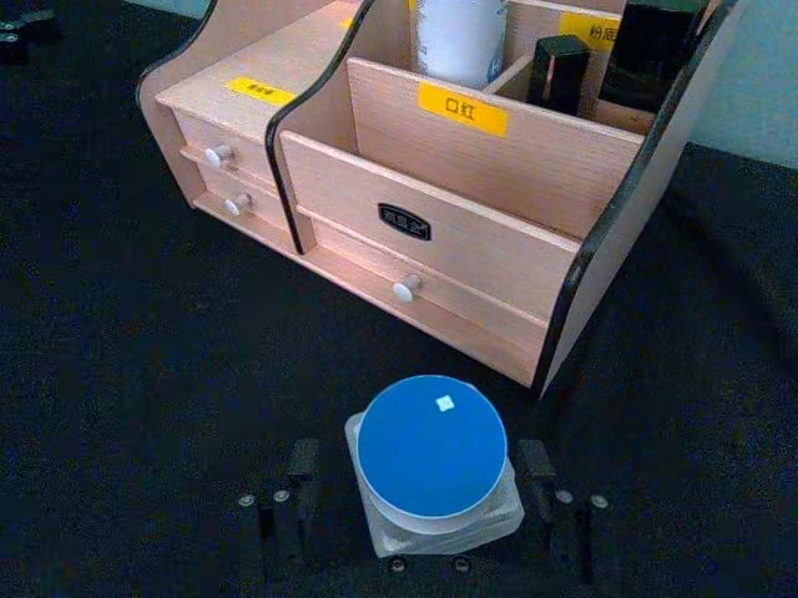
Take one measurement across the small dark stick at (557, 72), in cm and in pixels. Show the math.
True size ≈ 2.4 cm
Edges: (531, 67), (583, 77)
Size in the image = sqrt((583 - 531)^2 + (77 - 67)^2) = 53 px
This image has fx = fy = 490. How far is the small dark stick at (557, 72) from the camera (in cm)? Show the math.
Depth = focal length * true size / size in the image = 490 * 2.4 / 53 = 22.2 cm
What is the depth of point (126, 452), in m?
0.239
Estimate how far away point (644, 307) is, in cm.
27.2
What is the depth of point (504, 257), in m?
0.206
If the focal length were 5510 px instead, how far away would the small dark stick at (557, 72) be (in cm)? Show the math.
Depth = focal length * true size / size in the image = 5510 * 2.4 / 53 = 249.5 cm
